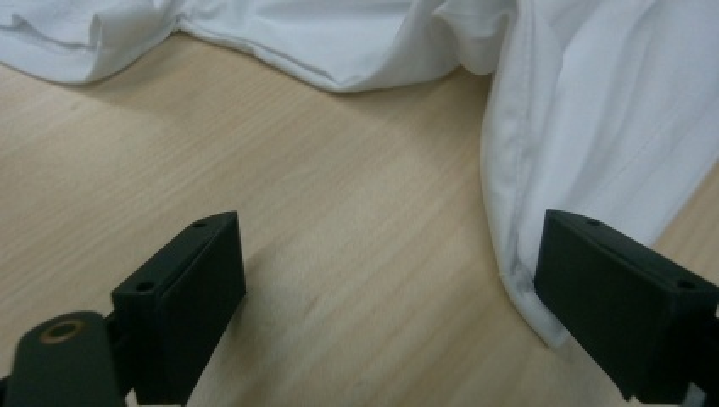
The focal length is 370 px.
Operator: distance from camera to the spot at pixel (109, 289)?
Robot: 10.7 centimeters
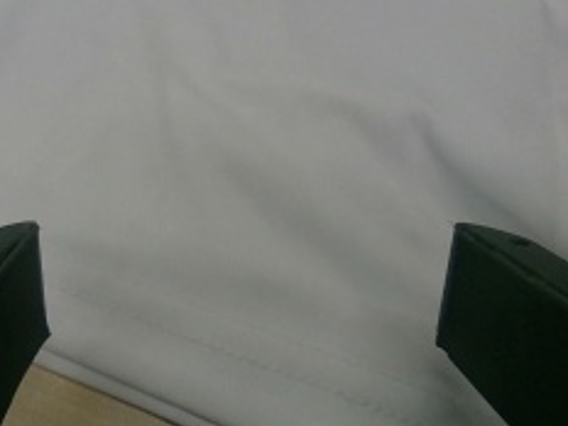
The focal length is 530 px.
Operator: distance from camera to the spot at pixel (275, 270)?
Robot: 13.6 centimeters
